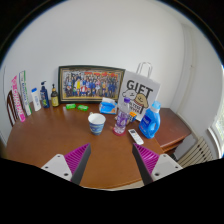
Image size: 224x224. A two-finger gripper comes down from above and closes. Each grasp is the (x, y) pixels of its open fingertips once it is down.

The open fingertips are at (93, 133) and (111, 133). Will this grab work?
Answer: No

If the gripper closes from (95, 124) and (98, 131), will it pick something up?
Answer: Yes

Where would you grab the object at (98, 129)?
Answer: [[88, 126], [105, 127]]

